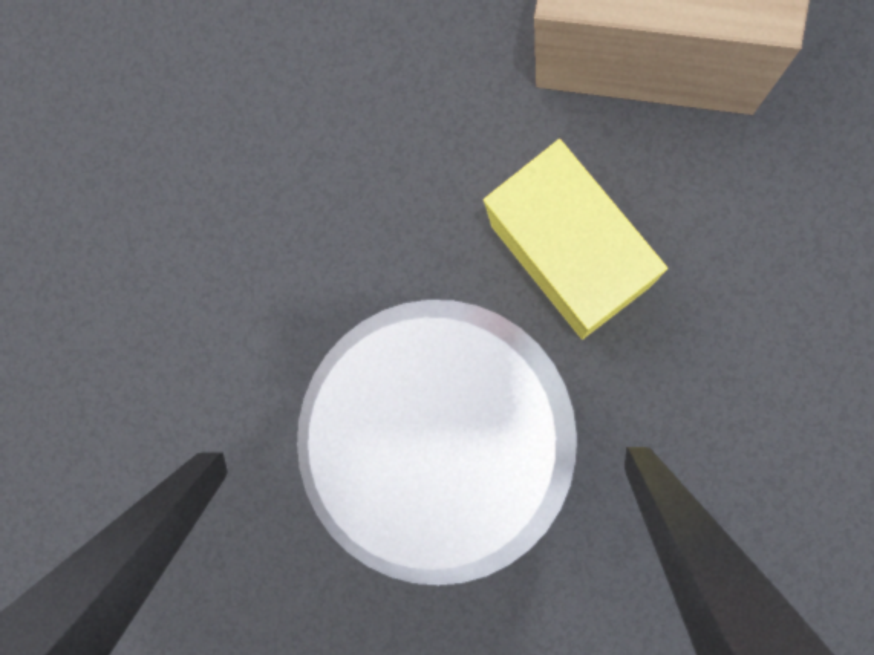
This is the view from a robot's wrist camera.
Prompt: In end-effector terms, how much left/right and up/down until the tool tip points at the block @ (573,239), in centimetres? No need to be exact. Answer in a sentence.
Response: The lateral and vertical move bringing the gripper in line with the block @ (573,239) is 4 cm to the right and 2 cm up.

Prompt: Work out how far left or right the block @ (669,49) is from the claw. Report lengths in centimetres. No need to be exact. Answer in a sentence.
Response: Centering the tool tip on the block @ (669,49) calls for a sideways translation of 8 cm to the right.

Prompt: Relative to the hand, does pixel (401,19) fall on the left or right? Answer in a sentence.
Response: The lateral correction needed for pixel (401,19) is to the left.

Prompt: Tell me whether pixel (868,472) sits left of the fingers. Answer yes or no.
Response: no

